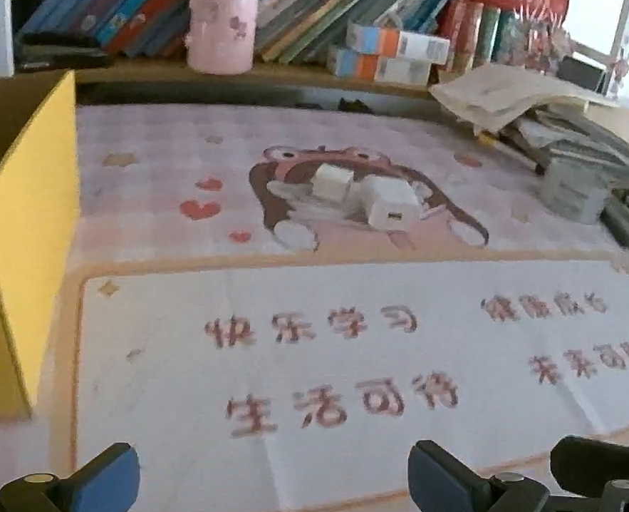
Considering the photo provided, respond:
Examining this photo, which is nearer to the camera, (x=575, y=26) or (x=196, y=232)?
(x=196, y=232)

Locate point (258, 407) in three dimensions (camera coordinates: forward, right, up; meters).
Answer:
(0.263, -0.028, -0.077)

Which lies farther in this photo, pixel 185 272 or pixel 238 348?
pixel 185 272

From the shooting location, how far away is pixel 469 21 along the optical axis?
78.8 cm

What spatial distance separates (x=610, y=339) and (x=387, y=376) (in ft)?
0.67

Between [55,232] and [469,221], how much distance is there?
0.36 metres

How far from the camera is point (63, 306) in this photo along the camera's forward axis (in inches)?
11.82

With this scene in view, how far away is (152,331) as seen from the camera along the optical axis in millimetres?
297

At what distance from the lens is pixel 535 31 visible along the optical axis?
750mm

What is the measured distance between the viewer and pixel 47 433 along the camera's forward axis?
223 mm

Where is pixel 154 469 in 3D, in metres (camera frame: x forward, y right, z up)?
(0.220, -0.072, -0.096)

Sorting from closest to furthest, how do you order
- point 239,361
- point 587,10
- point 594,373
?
1. point 239,361
2. point 594,373
3. point 587,10

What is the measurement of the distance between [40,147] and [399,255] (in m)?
0.27

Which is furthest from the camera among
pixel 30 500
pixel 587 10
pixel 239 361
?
pixel 587 10

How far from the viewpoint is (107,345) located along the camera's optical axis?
0.919 ft

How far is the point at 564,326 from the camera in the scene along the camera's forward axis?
37.2 centimetres

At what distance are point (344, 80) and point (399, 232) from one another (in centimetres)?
35.5

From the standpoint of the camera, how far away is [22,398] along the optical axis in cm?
22.0

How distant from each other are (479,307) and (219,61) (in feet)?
1.50

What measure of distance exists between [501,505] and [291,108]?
0.71m

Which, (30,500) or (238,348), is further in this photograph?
(238,348)

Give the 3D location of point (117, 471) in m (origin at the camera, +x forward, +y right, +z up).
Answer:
(0.111, -0.046, -0.050)

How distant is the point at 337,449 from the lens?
249 mm
